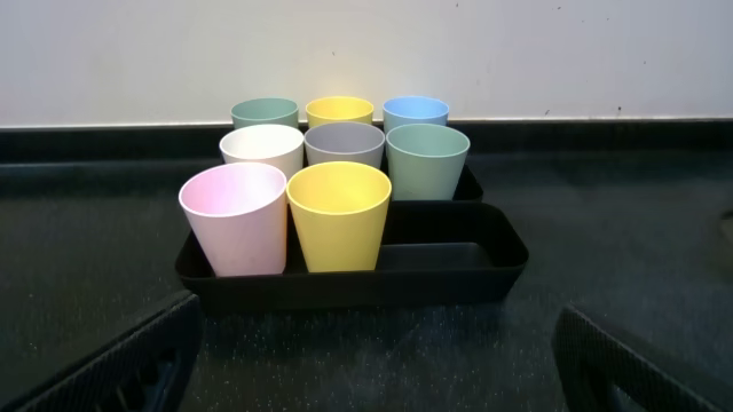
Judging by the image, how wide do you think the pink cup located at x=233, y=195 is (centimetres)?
6

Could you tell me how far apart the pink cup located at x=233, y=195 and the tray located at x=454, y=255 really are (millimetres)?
195

